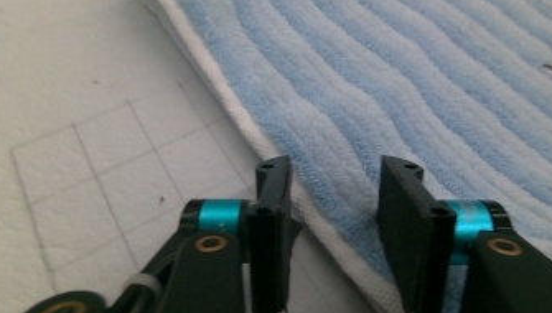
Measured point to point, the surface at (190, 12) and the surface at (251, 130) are 63 millimeters apart.
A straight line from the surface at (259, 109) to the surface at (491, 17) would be 125 millimeters long.
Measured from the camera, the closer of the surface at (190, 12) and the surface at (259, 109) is the surface at (259, 109).
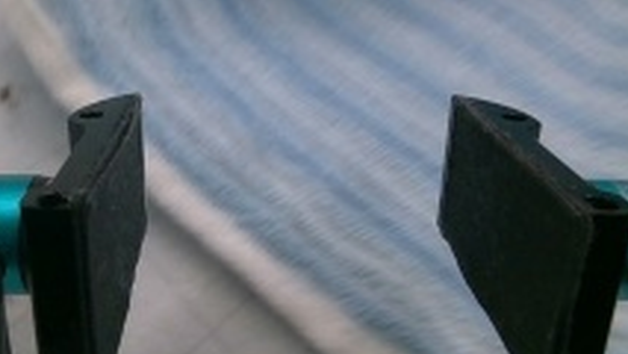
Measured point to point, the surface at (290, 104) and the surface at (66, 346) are 86 millimeters apart.
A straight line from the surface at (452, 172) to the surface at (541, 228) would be 25 millimeters long.
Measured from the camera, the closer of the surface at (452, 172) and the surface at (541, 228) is the surface at (541, 228).
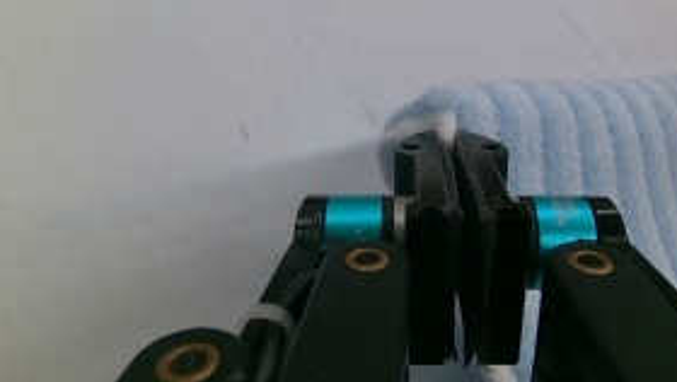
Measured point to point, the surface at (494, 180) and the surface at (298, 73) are 99 millimeters apart.
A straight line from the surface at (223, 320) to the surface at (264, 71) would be 79 millimeters long.
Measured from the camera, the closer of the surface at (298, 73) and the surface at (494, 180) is the surface at (494, 180).
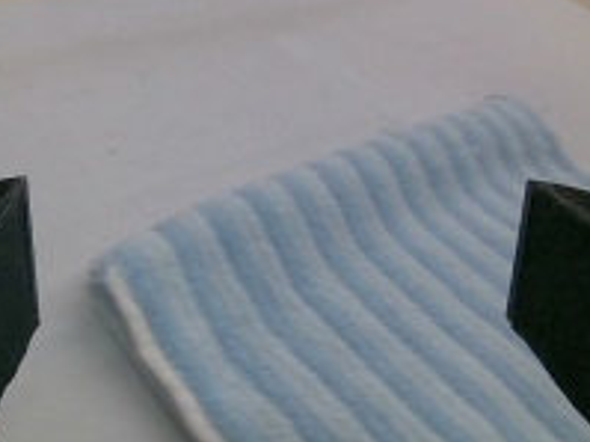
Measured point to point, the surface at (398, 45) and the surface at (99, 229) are 259 millimeters apart.
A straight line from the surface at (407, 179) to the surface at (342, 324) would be 89 millimeters long.
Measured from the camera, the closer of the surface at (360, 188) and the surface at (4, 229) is the surface at (4, 229).
